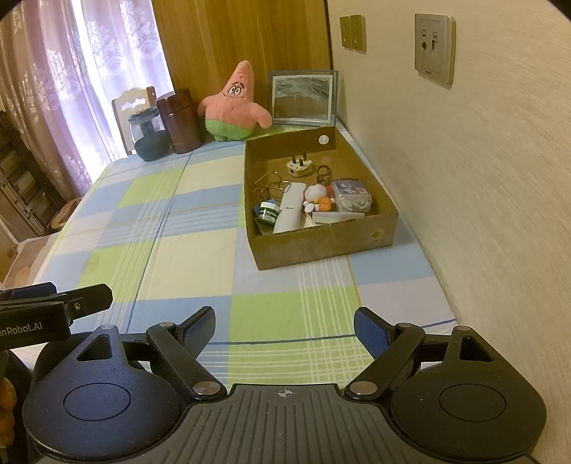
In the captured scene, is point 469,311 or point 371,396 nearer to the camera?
point 371,396

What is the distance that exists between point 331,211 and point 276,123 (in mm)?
479

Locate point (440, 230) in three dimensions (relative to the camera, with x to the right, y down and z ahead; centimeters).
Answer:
(21.6, -2.3, 32.3)

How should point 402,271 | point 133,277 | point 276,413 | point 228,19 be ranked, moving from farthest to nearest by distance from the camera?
point 228,19
point 133,277
point 402,271
point 276,413

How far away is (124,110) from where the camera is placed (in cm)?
123.9

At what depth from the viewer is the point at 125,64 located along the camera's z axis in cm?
117.7

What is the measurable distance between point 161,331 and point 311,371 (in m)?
0.240

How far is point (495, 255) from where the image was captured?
0.691ft

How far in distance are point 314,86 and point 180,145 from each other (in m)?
0.433

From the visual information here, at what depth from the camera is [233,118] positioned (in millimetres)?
669

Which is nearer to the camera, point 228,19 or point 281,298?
point 281,298

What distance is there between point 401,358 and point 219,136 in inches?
31.50

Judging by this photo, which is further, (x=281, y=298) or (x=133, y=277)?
(x=133, y=277)

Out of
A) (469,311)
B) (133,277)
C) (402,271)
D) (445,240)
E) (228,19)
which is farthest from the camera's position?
(228,19)

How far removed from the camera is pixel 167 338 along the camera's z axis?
3.12 inches

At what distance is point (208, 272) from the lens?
1.338ft

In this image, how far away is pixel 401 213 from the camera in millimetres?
445

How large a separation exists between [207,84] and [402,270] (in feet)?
2.483

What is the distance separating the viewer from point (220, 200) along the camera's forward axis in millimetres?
544

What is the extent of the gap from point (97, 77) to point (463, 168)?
197.7 centimetres

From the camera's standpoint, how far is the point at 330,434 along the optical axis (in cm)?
4.3

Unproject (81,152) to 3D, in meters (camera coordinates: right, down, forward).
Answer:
(-1.546, -0.717, 1.517)

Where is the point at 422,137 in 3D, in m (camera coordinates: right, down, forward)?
(0.197, -0.156, 0.324)
